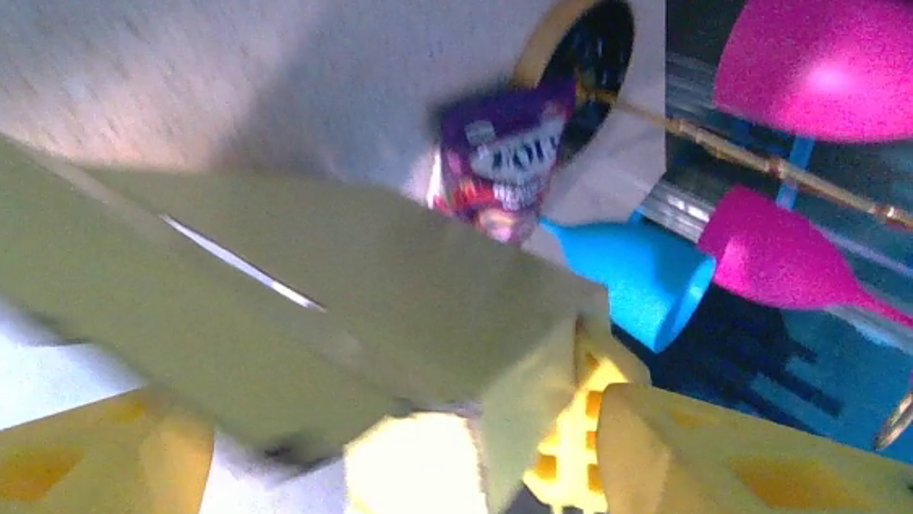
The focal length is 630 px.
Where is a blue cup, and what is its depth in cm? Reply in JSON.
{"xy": [630, 273], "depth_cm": 46.5}
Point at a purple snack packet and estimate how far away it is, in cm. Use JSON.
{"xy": [500, 161], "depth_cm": 44.1}
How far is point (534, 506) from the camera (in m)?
0.22
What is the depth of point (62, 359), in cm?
30.5
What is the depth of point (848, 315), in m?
0.73
